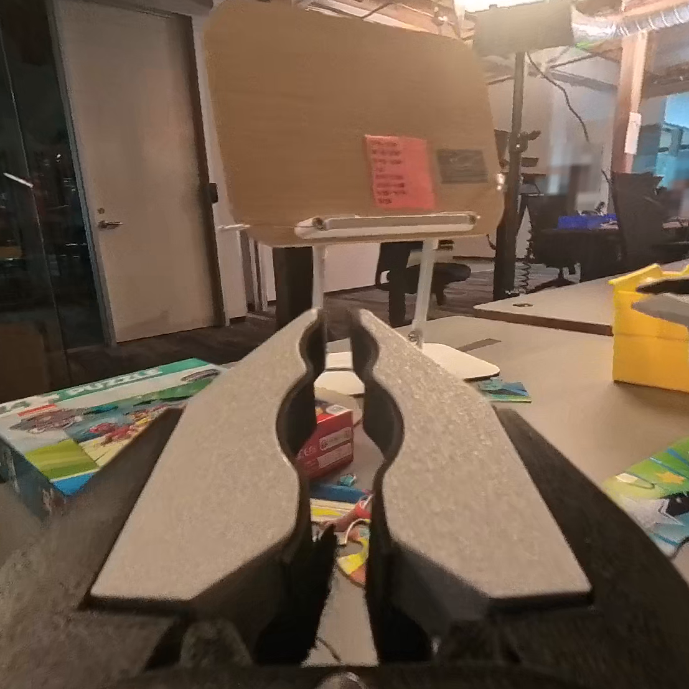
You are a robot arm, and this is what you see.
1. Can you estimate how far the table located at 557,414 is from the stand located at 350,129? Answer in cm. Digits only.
34.8
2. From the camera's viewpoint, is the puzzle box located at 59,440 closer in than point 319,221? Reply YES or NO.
YES.
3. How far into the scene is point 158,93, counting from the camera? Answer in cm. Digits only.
392.6
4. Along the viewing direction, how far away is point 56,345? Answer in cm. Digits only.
292.7
